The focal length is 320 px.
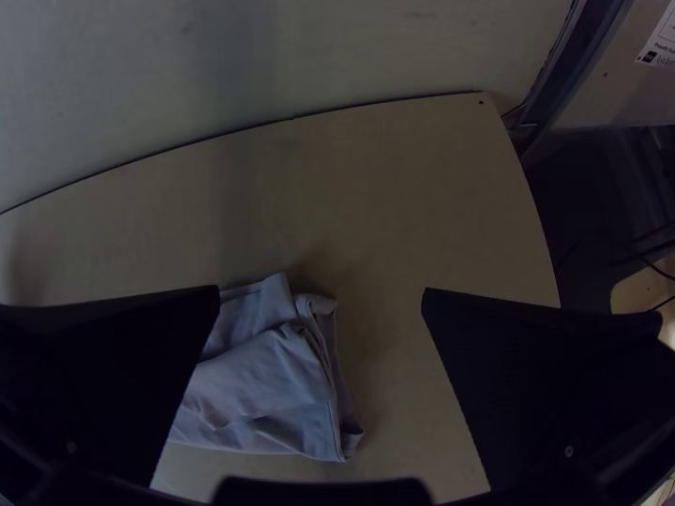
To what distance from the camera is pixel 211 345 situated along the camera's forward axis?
1.140 ft

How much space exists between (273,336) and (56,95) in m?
0.44

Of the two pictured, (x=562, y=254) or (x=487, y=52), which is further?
(x=562, y=254)

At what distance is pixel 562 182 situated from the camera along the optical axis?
57.8 cm

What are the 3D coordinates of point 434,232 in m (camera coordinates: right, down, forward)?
(0.116, -0.022, 0.374)

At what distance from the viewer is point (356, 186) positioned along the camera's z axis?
15.51 inches

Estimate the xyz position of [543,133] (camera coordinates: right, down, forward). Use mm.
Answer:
(439, -235, 544)

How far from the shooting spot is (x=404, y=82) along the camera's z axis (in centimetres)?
40.0

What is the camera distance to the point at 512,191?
1.226ft

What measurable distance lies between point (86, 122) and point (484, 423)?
1.803 ft

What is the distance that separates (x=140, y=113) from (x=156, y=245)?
19.2 cm

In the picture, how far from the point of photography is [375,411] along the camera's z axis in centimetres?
33.7

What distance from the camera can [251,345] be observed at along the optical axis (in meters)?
0.33

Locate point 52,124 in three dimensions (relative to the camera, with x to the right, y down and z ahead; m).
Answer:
(-0.439, -0.183, 0.320)

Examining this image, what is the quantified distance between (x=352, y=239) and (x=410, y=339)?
0.14 m

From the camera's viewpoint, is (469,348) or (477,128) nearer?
(469,348)

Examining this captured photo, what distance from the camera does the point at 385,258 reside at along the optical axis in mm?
373

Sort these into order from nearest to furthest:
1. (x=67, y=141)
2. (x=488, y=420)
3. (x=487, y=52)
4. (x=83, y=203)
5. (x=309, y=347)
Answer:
1. (x=488, y=420)
2. (x=309, y=347)
3. (x=487, y=52)
4. (x=67, y=141)
5. (x=83, y=203)

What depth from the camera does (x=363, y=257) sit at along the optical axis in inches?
14.78

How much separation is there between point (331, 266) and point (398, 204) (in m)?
0.11

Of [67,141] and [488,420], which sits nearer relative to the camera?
[488,420]

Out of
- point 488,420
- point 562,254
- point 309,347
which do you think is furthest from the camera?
point 562,254

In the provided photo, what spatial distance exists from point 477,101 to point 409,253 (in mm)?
255
